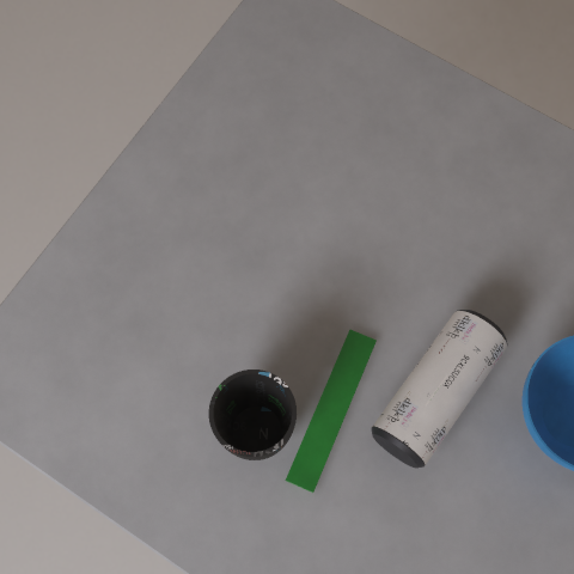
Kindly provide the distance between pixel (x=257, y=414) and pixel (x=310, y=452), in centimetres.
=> 5.6 cm
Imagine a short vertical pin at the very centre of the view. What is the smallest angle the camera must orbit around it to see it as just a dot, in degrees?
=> 19°
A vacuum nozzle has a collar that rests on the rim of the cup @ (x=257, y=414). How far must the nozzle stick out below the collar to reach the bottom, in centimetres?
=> 8.3 cm
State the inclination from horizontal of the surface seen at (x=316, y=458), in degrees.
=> 0°
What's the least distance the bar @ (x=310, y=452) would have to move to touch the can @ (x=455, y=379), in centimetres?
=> 2.8 cm
